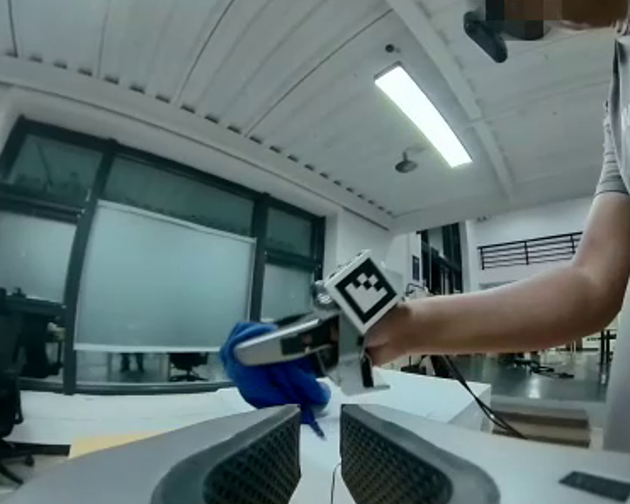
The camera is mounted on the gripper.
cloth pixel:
[272, 377]
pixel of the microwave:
no microwave in this image
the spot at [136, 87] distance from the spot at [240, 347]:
2.66 m
